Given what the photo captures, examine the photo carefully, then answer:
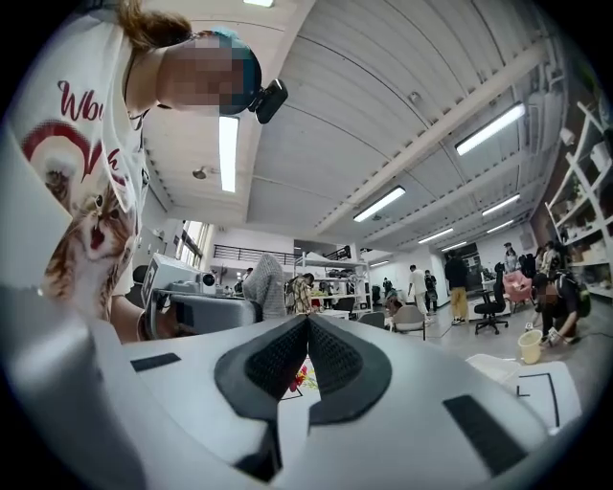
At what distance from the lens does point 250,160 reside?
171.4 centimetres

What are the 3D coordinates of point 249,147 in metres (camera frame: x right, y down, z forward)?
(-0.751, -1.195, 1.537)

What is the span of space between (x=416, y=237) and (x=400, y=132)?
4.158m

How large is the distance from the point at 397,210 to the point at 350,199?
4.800ft

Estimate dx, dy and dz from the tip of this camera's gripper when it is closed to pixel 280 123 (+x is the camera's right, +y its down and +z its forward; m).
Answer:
(-0.353, -1.519, 1.348)

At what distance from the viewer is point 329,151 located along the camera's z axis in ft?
6.121

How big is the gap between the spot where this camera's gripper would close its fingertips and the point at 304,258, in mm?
3069

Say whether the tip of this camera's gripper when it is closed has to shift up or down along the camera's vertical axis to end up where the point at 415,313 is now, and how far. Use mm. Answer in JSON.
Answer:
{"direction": "down", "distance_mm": 989}

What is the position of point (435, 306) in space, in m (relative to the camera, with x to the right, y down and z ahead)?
(4.922, 2.499, 4.286)

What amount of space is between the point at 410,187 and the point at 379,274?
3.527m

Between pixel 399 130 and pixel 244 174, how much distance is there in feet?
7.535

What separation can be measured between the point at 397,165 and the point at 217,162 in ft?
9.112

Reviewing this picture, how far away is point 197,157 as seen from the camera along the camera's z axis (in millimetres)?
1711

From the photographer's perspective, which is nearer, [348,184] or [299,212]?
[348,184]

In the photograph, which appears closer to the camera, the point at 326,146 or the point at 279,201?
the point at 326,146

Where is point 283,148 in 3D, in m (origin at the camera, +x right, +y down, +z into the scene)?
(-0.358, -1.329, 1.802)

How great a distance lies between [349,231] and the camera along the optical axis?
4.379 m

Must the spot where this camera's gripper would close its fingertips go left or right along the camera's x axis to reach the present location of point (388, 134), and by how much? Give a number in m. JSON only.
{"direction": "right", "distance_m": 1.074}

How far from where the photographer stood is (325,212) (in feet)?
11.329

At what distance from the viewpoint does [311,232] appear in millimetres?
4258

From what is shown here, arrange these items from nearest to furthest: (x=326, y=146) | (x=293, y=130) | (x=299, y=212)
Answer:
(x=293, y=130)
(x=326, y=146)
(x=299, y=212)

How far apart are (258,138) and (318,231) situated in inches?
114.37

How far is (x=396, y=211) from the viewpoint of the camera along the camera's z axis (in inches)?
131.88

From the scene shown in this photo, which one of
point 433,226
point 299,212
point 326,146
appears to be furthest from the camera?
point 433,226

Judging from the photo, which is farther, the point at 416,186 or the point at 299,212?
the point at 299,212

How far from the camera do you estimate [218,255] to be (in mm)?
4976

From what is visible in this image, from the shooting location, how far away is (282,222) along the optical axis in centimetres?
380.8
